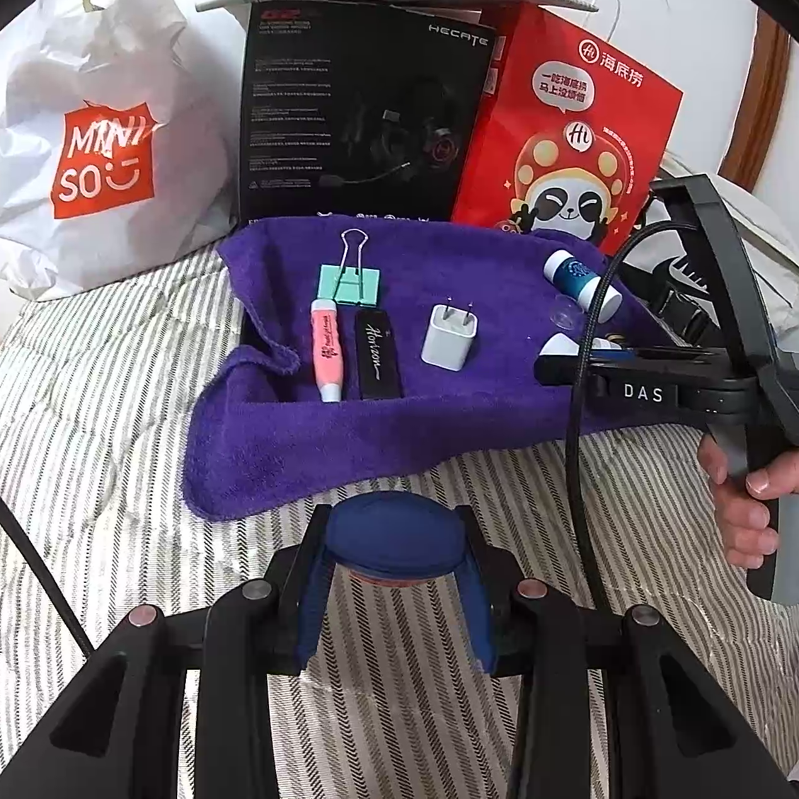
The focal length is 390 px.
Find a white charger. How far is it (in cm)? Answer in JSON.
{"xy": [453, 327], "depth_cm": 21.9}
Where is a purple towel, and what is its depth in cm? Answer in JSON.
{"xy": [267, 445], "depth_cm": 15.7}
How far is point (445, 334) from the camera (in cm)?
21.9
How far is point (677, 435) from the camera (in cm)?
24.1
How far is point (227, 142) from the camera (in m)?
0.248
